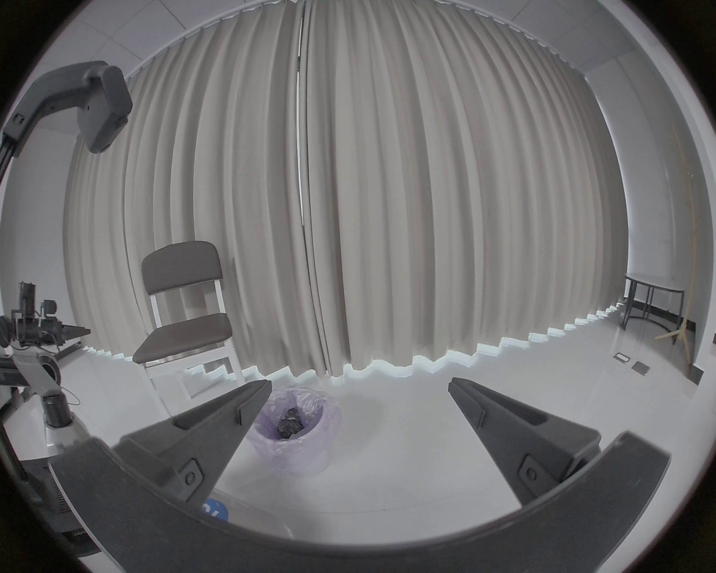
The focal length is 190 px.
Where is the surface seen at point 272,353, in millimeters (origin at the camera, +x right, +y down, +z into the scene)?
(-484, 377, 1014)

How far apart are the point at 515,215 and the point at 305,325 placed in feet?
4.24

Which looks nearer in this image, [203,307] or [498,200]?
[498,200]

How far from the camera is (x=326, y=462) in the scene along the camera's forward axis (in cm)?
49.2

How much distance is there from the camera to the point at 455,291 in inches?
37.56

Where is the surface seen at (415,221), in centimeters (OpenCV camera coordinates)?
(27.7, -30.8, 86.1)

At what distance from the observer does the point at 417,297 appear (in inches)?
37.02

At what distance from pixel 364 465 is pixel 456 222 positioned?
1.09 m

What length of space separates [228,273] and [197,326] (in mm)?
388

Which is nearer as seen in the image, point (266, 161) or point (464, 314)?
point (266, 161)

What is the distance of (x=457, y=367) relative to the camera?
949mm

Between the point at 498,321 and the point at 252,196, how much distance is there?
4.972 feet

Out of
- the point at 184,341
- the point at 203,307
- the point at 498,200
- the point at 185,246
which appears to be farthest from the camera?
the point at 203,307

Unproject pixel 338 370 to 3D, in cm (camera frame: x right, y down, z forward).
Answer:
(-9.5, 43.3, 95.8)

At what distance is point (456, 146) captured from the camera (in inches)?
30.85

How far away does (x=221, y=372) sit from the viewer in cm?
102.3

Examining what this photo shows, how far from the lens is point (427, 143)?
76.2 centimetres

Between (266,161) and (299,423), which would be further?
(266,161)

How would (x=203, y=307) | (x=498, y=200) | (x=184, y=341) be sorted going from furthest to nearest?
1. (x=203, y=307)
2. (x=498, y=200)
3. (x=184, y=341)

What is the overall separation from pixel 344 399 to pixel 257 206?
1032mm

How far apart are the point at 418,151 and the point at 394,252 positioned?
519mm

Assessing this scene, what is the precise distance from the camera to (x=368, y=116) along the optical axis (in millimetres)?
767

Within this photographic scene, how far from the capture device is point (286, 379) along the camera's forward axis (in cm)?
100.0
